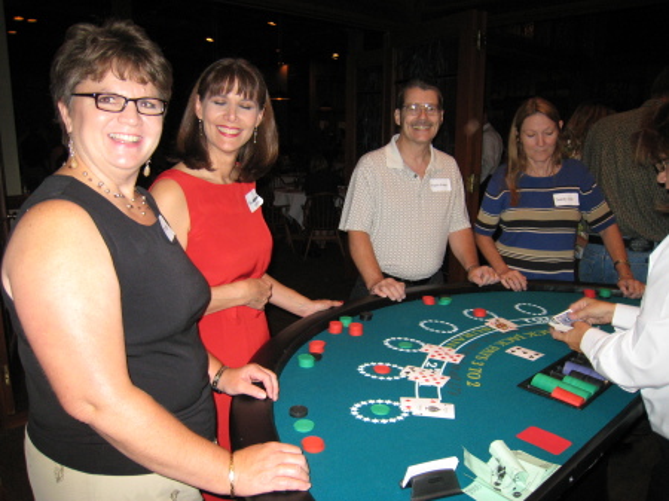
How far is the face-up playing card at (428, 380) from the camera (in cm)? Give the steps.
Edge pixels: (407, 376), (447, 381)
Real size ~ 12.0 cm
Size in the image = sqrt((447 - 407)**2 + (381 - 376)**2) = 40 px
Focal length ~ 500 px
Distance = focal length * real size / size in the image = 500 * 12.0 / 40 = 150.0 cm
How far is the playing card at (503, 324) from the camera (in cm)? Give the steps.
Edge pixels: (488, 319), (516, 330)
Real size ~ 11.5 cm
Size in the image = sqrt((516 - 488)**2 + (330 - 319)**2) = 30 px
Distance = focal length * real size / size in the image = 500 * 11.5 / 30 = 191.7 cm
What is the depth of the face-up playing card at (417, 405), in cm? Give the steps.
Edge pixels: (399, 400), (439, 402)
Real size ~ 10.7 cm
Size in the image = sqrt((439 - 399)**2 + (402 - 400)**2) = 40 px
Distance = focal length * real size / size in the image = 500 * 10.7 / 40 = 133.8 cm
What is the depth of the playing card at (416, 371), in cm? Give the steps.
Edge pixels: (402, 369), (432, 372)
Real size ~ 9.2 cm
Size in the image = sqrt((432 - 402)**2 + (372 - 369)**2) = 30 px
Distance = focal length * real size / size in the image = 500 * 9.2 / 30 = 153.3 cm
